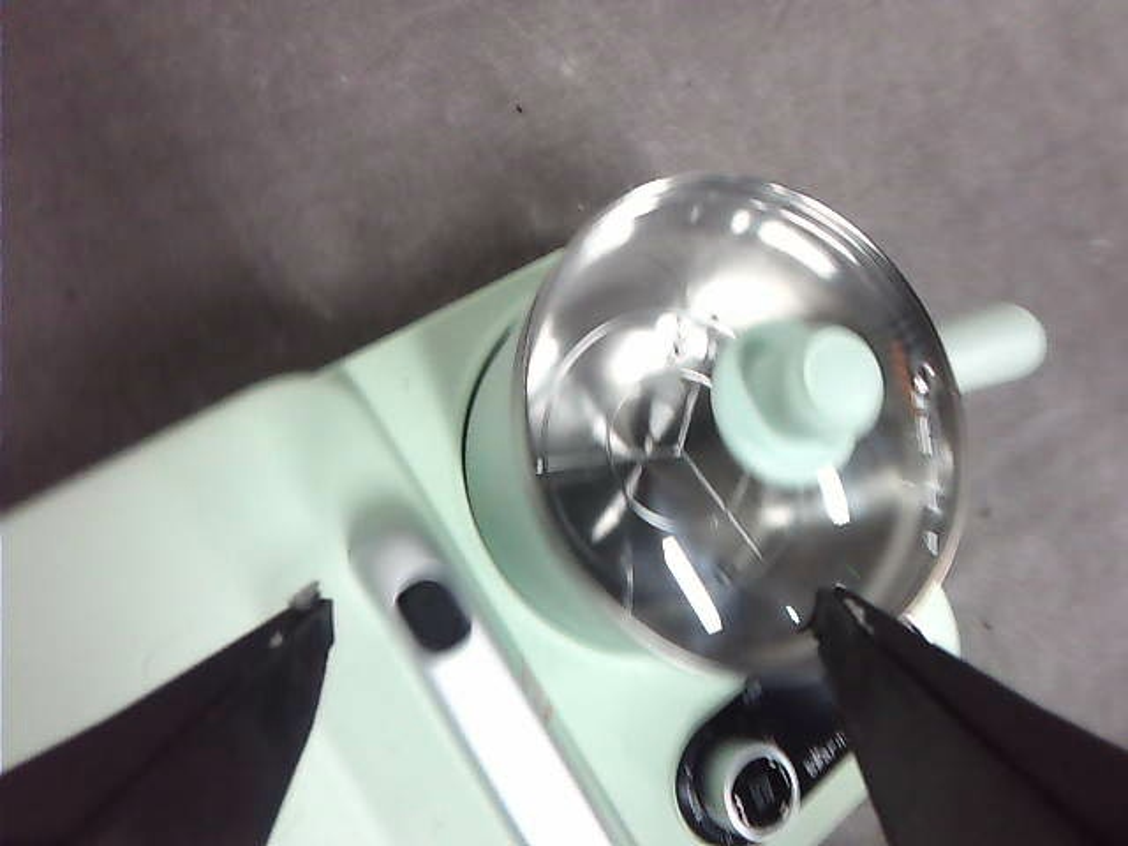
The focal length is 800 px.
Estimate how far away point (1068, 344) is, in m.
0.503
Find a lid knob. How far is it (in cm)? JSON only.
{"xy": [797, 386], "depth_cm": 21.3}
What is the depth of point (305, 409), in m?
0.263
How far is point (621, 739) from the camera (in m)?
0.305
